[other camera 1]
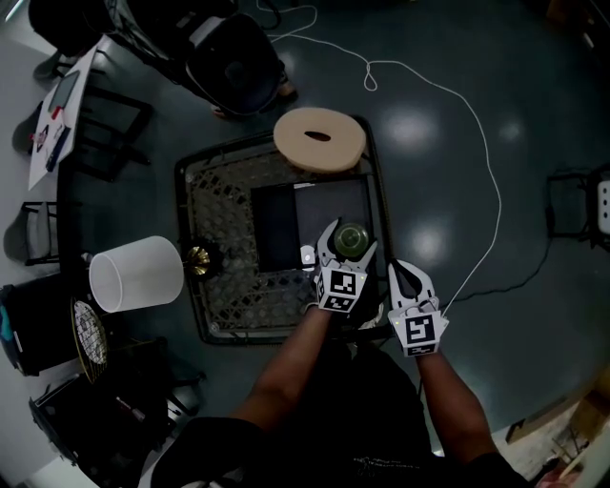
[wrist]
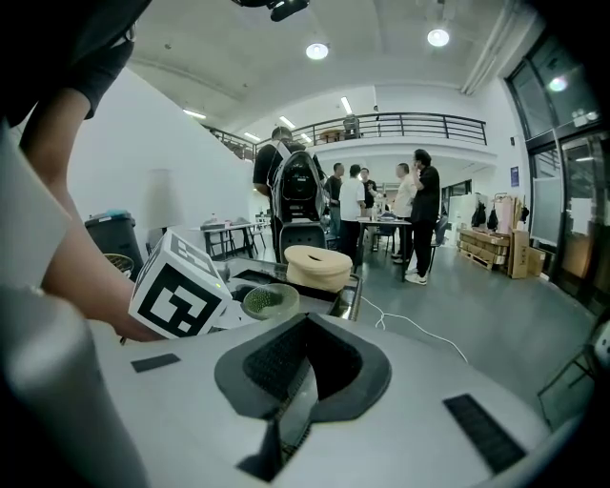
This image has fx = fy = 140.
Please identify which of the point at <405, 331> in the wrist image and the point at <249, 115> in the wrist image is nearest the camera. The point at <405, 331> in the wrist image.
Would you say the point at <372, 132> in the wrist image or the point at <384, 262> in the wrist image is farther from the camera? The point at <372, 132> in the wrist image.
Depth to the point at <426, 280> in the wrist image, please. About 4.8 ft.
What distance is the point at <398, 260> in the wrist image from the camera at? About 7.0 ft.
